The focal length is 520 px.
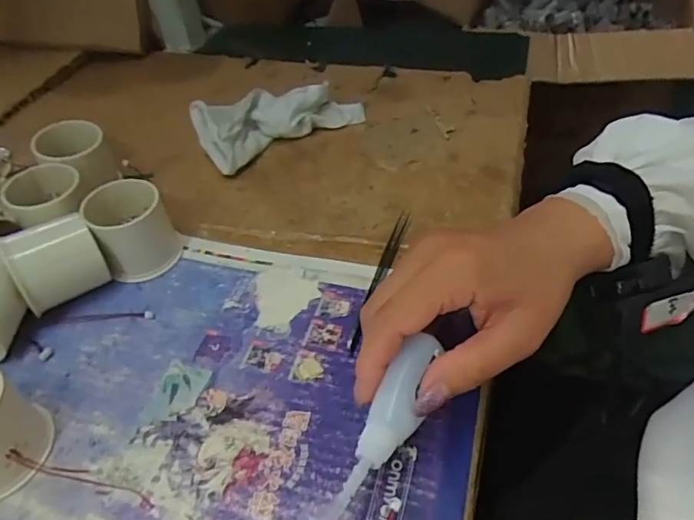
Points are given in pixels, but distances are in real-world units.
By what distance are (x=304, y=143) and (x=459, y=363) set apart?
300 millimetres

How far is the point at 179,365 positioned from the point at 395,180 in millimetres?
223

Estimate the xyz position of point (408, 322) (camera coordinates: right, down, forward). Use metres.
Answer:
(0.028, 0.029, 0.237)

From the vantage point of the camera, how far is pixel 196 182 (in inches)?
17.35

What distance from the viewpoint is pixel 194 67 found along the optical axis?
612 mm

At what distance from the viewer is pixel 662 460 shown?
22.8 centimetres

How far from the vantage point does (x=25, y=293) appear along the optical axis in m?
0.31

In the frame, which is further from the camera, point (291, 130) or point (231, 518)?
point (291, 130)

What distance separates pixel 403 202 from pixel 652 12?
60.11 inches

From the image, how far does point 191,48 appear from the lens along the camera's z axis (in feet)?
2.16

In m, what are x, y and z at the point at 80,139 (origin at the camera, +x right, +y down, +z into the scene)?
(-0.206, -0.094, 0.403)

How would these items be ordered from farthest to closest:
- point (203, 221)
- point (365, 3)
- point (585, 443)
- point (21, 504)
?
1. point (365, 3)
2. point (203, 221)
3. point (585, 443)
4. point (21, 504)

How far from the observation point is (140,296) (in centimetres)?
35.3

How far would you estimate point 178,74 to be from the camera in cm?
60.2

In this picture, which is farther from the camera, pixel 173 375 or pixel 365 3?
pixel 365 3

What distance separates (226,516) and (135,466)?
0.190ft

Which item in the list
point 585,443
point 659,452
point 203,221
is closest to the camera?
point 659,452

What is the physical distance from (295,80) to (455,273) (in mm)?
404

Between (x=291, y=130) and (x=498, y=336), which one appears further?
(x=291, y=130)

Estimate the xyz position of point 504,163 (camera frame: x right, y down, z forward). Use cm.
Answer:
(13.1, -8.0, 43.1)

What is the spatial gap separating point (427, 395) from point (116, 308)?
22.1 centimetres

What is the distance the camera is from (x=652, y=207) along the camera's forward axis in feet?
0.95

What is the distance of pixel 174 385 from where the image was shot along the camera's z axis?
0.30 meters
